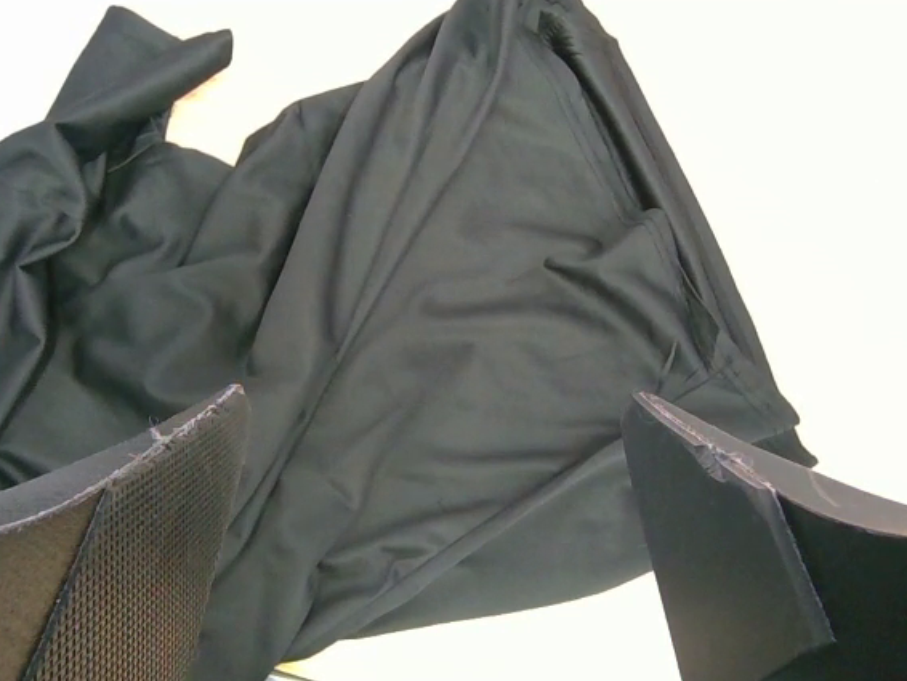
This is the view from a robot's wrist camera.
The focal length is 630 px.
Moving straight along its axis, the tool tip reaches the level of the black fabric seen at (441, 269) after 19.0 cm.
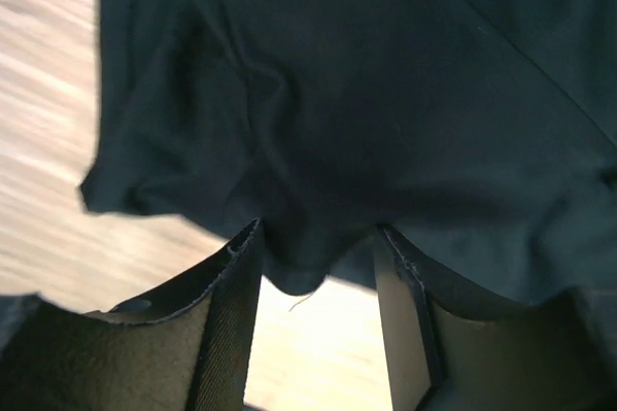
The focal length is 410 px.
Moving straight along its axis, the tool tip reaches the level of the black fabric seen at (449, 88) after 4.8 cm.
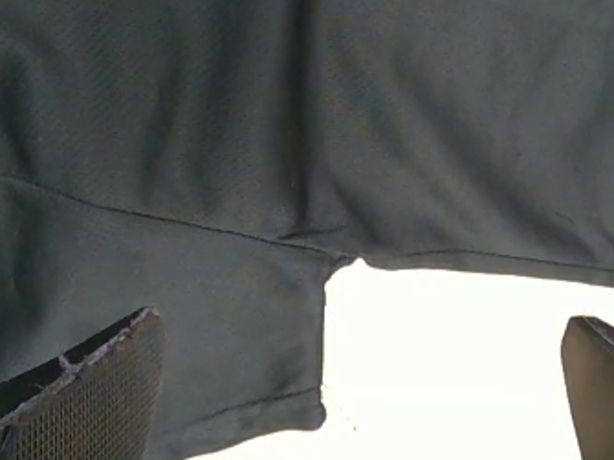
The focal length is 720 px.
Moving straight along its axis, the tool tip reaches the level of the black fabric seen at (226, 43) after 8.4 cm.
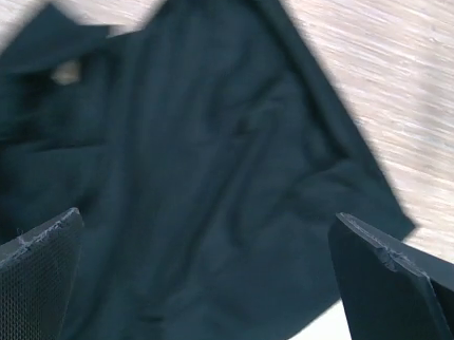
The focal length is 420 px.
Moving straight along its axis, the tool tip reaches the level of the black fabric seen at (207, 151) after 19.2 cm.
